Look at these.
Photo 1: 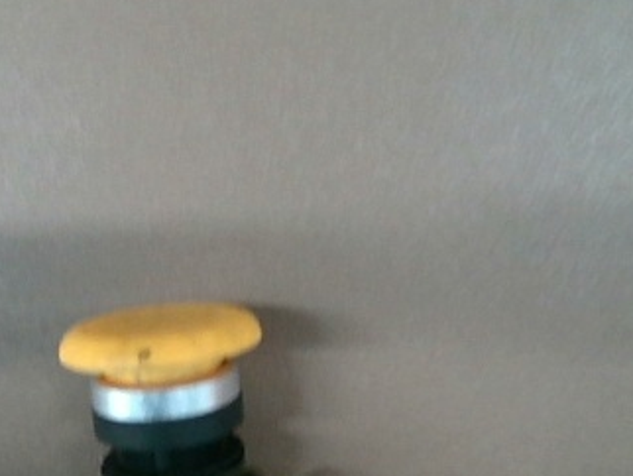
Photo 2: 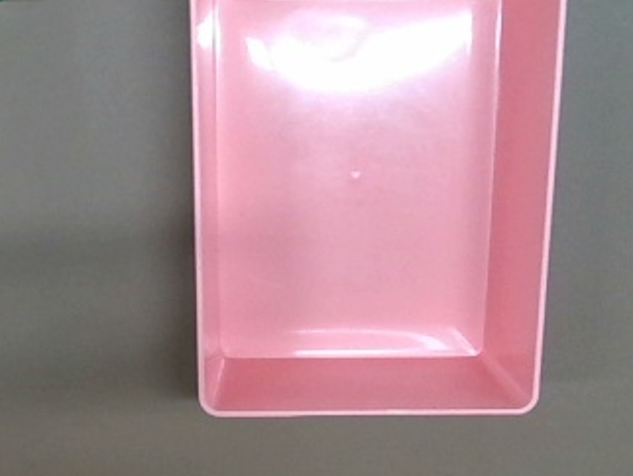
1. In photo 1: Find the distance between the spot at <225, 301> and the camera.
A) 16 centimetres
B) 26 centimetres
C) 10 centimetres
A
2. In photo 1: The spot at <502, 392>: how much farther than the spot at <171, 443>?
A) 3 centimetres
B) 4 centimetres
A
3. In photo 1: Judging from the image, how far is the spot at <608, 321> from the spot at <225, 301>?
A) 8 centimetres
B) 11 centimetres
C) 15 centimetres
A
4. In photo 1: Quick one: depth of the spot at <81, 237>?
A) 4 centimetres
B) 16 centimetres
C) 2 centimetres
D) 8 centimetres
B
